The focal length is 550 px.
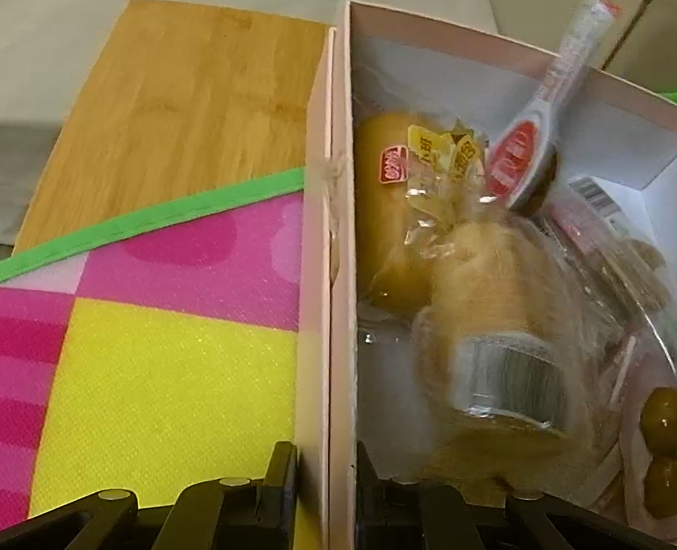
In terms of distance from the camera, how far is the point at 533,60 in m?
0.21

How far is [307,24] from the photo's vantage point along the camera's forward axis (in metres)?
0.30

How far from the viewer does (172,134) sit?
0.762 ft

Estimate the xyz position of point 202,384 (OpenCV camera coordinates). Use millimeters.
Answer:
(-45, 35, 176)

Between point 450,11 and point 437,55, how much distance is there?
0.957ft

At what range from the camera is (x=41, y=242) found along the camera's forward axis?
191mm

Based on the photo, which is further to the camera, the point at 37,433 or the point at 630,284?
the point at 630,284

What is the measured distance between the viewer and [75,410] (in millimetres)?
161

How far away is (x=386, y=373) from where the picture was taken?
0.579 ft

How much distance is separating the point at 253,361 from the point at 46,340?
0.07 m

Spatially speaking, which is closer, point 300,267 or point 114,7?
point 300,267

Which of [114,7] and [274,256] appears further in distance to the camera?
[114,7]

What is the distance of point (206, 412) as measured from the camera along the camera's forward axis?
17.2 cm

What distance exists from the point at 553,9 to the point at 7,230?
488 mm

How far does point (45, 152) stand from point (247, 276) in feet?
0.82

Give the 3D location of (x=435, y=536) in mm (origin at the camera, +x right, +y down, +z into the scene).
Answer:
(15, 40, 78)

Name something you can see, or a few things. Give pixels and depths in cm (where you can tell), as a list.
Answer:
- red-and-white sachet [521,160]
- pink cardboard box [339,278]
- silver roll [509,382]
- wooden board [181,108]: 24.2 cm
- mat [165,368]: 17.5 cm

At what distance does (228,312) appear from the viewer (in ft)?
0.62
